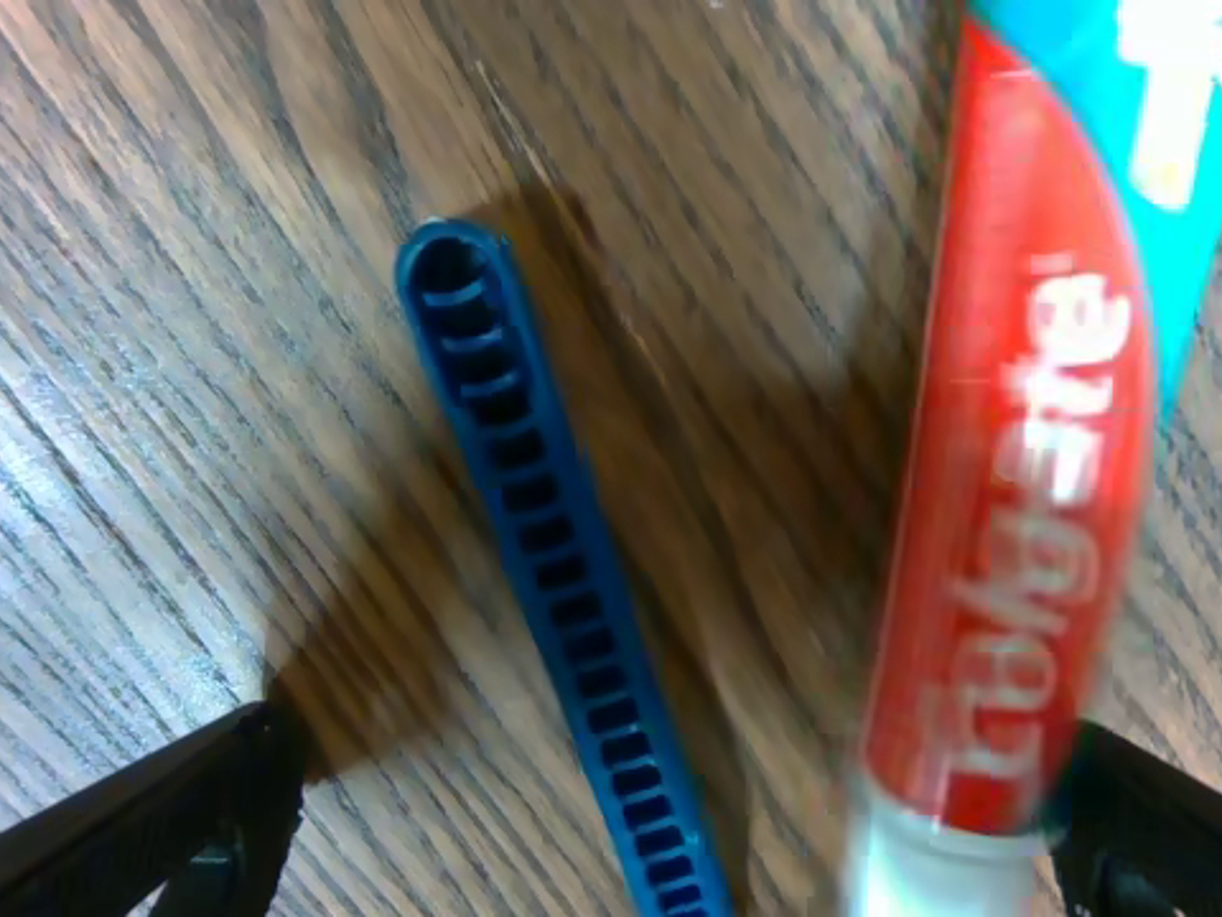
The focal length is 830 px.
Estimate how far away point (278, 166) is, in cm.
7.8
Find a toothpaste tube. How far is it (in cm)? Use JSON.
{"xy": [1034, 485], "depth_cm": 7.7}
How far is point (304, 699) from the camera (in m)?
0.095
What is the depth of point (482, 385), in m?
0.076
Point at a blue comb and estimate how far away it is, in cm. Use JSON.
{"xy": [551, 599], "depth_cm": 8.3}
